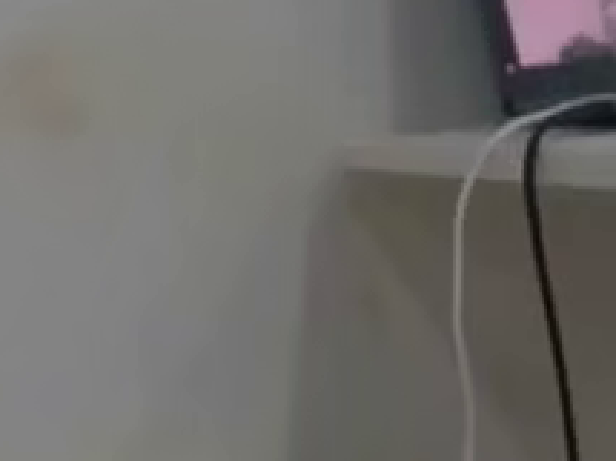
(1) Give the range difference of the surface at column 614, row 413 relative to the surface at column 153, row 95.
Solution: The front-to-back separation from the surface at column 153, row 95 back to the surface at column 614, row 413 is 188 millimeters.
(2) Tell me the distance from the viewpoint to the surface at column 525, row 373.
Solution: The depth of the surface at column 525, row 373 is 762 millimeters.
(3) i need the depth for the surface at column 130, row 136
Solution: In camera coordinates, the surface at column 130, row 136 has a depth of 624 millimeters.
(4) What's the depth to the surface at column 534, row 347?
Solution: From where the picture was taken, the surface at column 534, row 347 is about 759 millimeters away.
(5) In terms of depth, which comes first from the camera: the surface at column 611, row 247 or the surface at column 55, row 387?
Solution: The nearer to the camera, of the surface at column 611, row 247 and the surface at column 55, row 387, is the surface at column 55, row 387.
